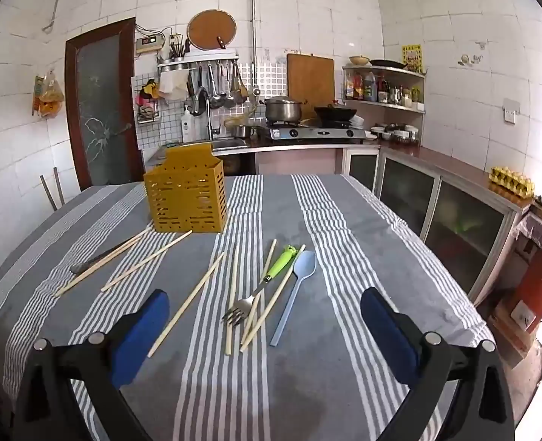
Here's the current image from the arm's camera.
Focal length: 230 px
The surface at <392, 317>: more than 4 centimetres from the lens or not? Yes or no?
yes
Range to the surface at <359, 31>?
153.5 centimetres
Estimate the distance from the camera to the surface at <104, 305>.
26.3 centimetres
